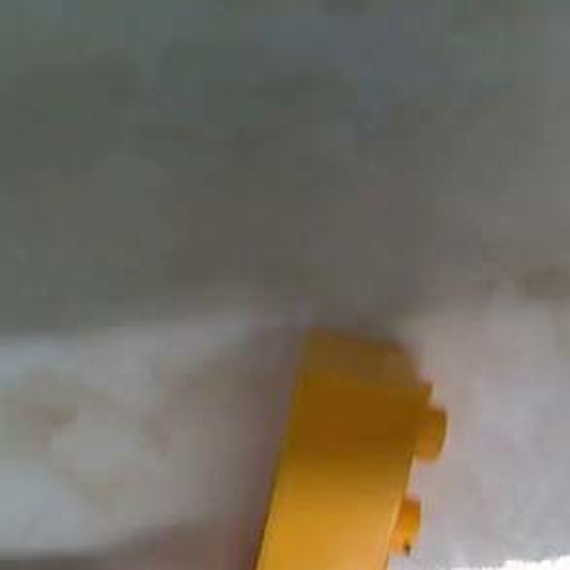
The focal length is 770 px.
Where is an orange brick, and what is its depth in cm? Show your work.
Position in the image: (329, 543)
Opposite edges: (263, 531), (390, 560)
Size in the image = sqrt((390 - 263)^2 + (560 - 531)^2) = 130 px
True size ≈ 2.0 cm
Depth = focal length * true size / size in the image = 770 * 2.0 / 130 = 11.8 cm
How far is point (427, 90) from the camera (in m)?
0.13
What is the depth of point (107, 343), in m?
0.14
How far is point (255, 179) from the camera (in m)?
0.13
